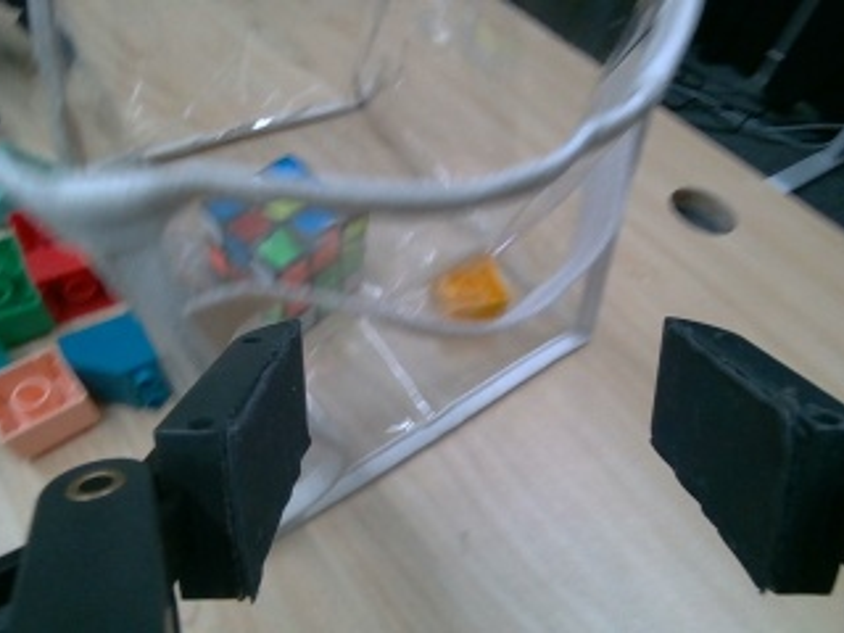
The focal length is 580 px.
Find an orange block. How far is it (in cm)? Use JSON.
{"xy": [38, 410], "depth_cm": 22.6}
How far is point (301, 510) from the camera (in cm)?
24.0
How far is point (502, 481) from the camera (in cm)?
26.3
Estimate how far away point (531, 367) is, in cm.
29.9
